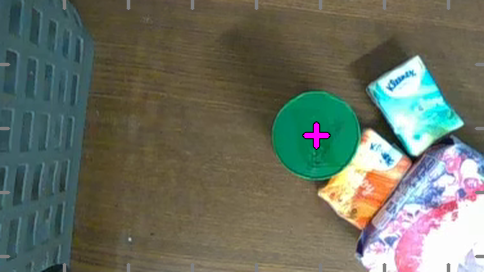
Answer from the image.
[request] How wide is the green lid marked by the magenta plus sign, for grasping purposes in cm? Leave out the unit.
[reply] 6.5
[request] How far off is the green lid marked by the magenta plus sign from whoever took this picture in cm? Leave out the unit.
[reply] 31.0
